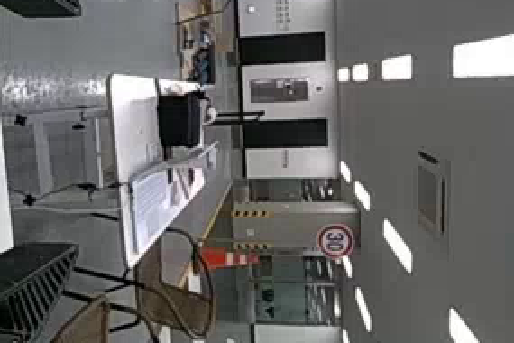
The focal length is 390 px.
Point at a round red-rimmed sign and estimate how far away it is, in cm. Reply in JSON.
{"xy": [336, 241], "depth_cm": 487.6}
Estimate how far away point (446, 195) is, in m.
3.758
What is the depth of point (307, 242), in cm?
804.4
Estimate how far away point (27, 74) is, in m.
1.879
